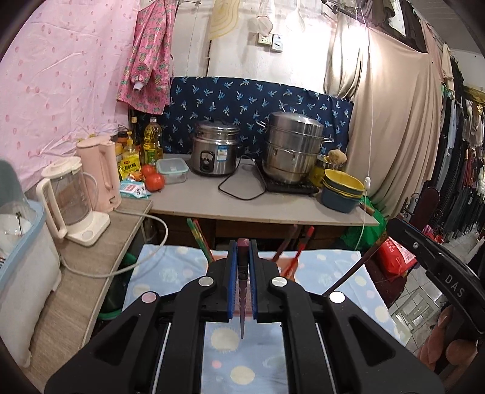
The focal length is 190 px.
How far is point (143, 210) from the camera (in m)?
0.579
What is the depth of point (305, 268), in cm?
52.5
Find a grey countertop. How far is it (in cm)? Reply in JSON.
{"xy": [272, 209], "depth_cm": 76.3}
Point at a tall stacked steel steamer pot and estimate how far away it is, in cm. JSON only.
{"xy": [292, 148], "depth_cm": 79.1}
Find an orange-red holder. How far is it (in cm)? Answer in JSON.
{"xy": [290, 268], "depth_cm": 37.2}
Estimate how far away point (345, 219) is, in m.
0.765
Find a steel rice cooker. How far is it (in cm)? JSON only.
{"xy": [215, 151], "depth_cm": 86.1}
